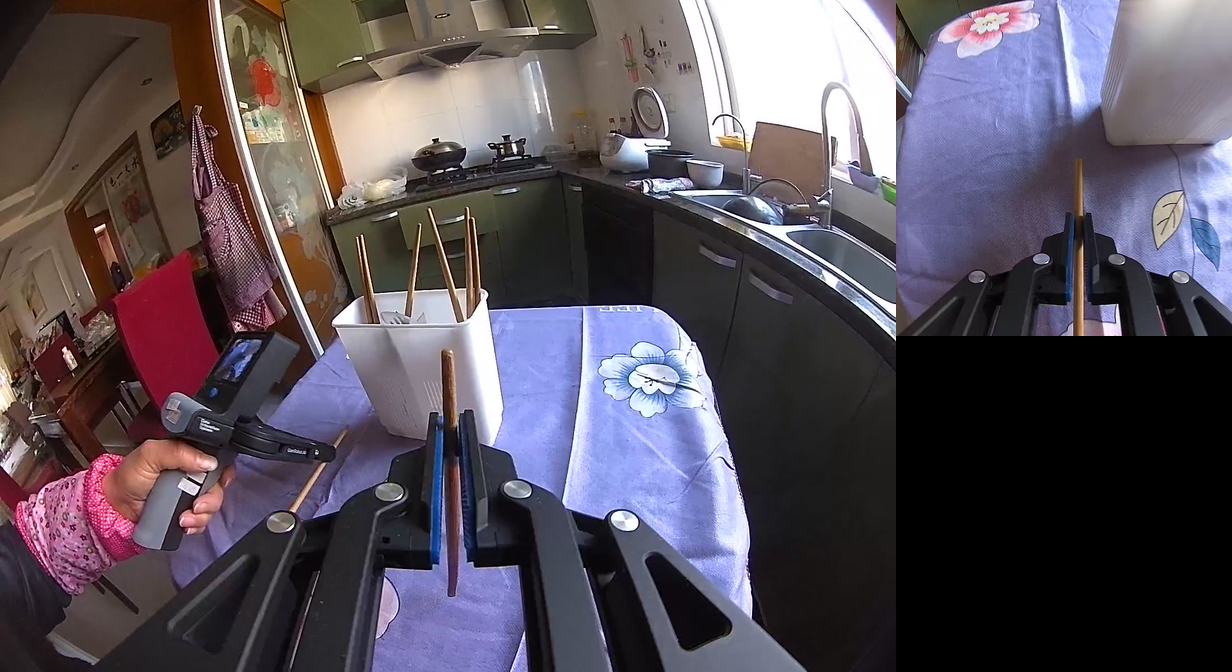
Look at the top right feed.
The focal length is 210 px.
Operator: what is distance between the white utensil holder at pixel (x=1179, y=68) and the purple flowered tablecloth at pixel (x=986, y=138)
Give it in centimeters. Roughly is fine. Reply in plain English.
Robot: The white utensil holder at pixel (x=1179, y=68) and the purple flowered tablecloth at pixel (x=986, y=138) sit about 16 cm from each other.
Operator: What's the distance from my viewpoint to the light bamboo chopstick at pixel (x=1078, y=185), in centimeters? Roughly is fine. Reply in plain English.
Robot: The estimated depth of the light bamboo chopstick at pixel (x=1078, y=185) from the camera is 14 cm.
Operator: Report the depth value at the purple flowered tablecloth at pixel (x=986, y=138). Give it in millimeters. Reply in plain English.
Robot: From where the picture was taken, the purple flowered tablecloth at pixel (x=986, y=138) is about 174 mm away.
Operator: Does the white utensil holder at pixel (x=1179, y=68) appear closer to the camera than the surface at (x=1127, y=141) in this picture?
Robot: Yes
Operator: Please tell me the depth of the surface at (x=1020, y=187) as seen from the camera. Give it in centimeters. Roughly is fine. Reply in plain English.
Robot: Measured from the camera, the surface at (x=1020, y=187) is 16 cm away.
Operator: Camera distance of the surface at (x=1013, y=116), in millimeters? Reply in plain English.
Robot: The z-distance from the camera to the surface at (x=1013, y=116) is 181 mm.
